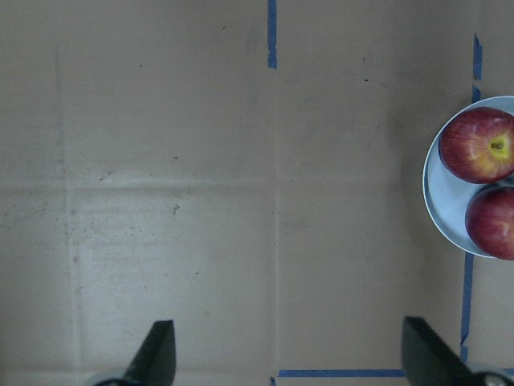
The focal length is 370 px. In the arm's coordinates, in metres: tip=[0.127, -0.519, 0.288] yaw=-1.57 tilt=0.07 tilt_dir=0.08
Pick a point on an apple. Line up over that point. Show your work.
Apple: at (477, 140)
Going straight down, the gripper lands at: (272, 235)
Gap right in the image ≈ 0.198 m
Gap up in the image ≈ 0.099 m
Image right, in the arm's axes = (cos(yaw), sin(yaw)) = (cos(-1.57), sin(-1.57)) = (0.001, -1.000)
Image up, in the arm's axes = (-sin(yaw), cos(yaw)) = (1.000, 0.001)
Move = gap right × image right + gap up × image up = 0.198 × (0.001, -1.000) + 0.099 × (1.000, 0.001) = (0.099, -0.198) m
Goal = tip + move = (0.127, -0.519) + (0.099, -0.198) = (0.226, -0.717) m
Distance to move = √(0.099² + (-0.198)²) = 0.221 m
Already lined up (within 0.02 m)? 0.221 ≥ 0.02, so no
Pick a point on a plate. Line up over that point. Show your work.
Plate: at (446, 193)
Going straight down, the gripper lands at: (272, 235)
Gap right in the image ≈ 0.200 m
Gap up in the image ≈ 0.046 m
Image right, in the arm's axes = (cos(yaw), sin(yaw)) = (cos(-1.57), sin(-1.57)) = (0.001, -1.000)
Image up, in the arm's axes = (-sin(yaw), cos(yaw)) = (1.000, 0.001)
Move = gap right × image right + gap up × image up = 0.200 × (0.001, -1.000) + 0.046 × (1.000, 0.001) = (0.046, -0.200) m
Goal = tip + move = (0.127, -0.519) + (0.046, -0.200) = (0.173, -0.719) m
Distance to move = √(0.046² + (-0.200)²) = 0.205 m
Already lined up (within 0.02 m)? 0.205 ≥ 0.02, so no
